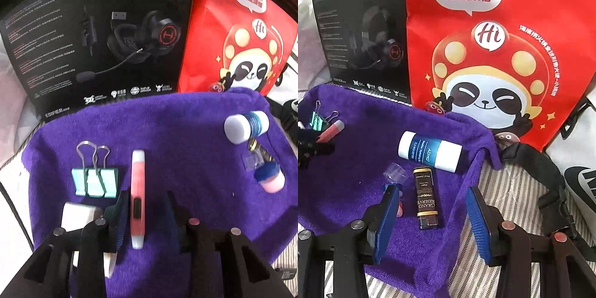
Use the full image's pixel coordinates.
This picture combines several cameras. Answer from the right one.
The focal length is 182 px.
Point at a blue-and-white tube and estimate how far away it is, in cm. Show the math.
Pixel: (431, 151)
Endpoints: (399, 143), (459, 159)
Span in pixels = sqrt((459 - 399)**2 + (159 - 143)**2) = 62 px
True span ~ 7.5 cm
Distance from the camera = focal length * true span / span in pixels = 182 * 7.5 / 62 = 22.0 cm
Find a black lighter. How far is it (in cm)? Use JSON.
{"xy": [426, 199], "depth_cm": 20.2}
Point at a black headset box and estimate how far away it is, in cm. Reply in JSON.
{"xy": [361, 40], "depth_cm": 24.3}
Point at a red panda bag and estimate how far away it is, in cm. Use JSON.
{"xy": [502, 46], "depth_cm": 16.3}
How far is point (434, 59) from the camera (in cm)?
20.9
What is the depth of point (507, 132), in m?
0.243
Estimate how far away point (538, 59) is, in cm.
15.4
